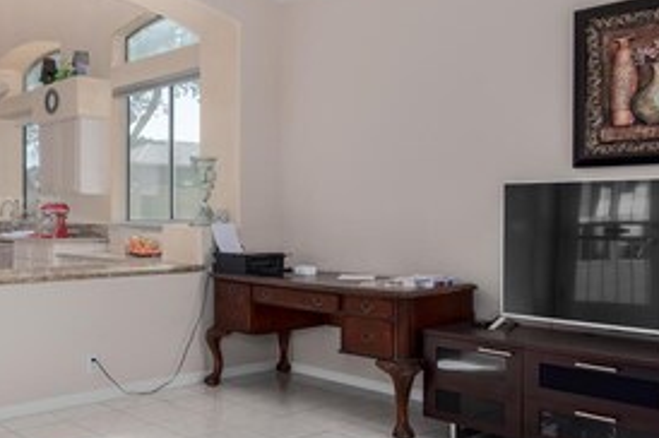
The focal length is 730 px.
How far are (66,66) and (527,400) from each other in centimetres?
592

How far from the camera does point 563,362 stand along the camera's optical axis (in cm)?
347

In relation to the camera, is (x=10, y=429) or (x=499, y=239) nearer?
(x=10, y=429)

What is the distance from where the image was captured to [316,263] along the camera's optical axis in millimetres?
5046

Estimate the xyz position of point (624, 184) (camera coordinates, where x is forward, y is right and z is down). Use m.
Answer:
(3.62, 1.26, -0.16)

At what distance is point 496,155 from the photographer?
421 centimetres

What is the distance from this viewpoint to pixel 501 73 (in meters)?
4.20

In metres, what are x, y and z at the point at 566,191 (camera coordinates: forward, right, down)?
(3.78, 1.07, -0.13)

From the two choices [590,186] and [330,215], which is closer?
[590,186]

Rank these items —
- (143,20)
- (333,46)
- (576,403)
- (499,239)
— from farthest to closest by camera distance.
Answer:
(143,20) > (333,46) > (499,239) > (576,403)

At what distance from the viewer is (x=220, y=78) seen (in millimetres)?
5078

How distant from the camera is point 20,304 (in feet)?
12.4

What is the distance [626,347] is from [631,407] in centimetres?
27

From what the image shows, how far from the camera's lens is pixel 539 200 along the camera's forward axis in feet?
12.6

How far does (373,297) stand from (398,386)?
46 cm

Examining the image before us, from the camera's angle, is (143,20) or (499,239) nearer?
(499,239)

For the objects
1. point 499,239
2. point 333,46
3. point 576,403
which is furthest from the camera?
point 333,46

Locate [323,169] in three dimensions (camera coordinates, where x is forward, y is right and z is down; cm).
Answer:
(500, -7, -33)

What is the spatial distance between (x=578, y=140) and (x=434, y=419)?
1566 millimetres

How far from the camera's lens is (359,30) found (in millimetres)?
4800

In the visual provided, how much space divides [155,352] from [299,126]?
6.02ft

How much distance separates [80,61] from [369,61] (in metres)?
3.77

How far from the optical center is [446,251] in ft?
14.5
